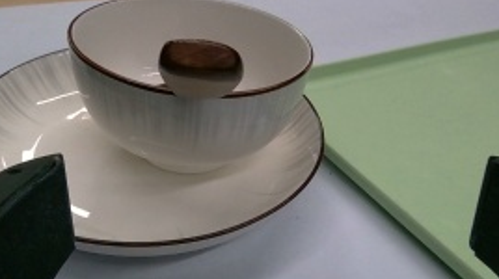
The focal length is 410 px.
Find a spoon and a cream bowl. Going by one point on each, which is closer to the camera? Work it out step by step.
Spoon: at (200, 64), depth ~ 13.8 cm
Cream bowl: at (192, 134), depth ~ 16.6 cm
Depths: 13.8 < 16.6
Answer: spoon
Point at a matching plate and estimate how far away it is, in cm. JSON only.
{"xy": [151, 212], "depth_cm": 19.7}
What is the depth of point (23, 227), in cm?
7.1
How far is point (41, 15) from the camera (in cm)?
39.1
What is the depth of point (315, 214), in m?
0.212
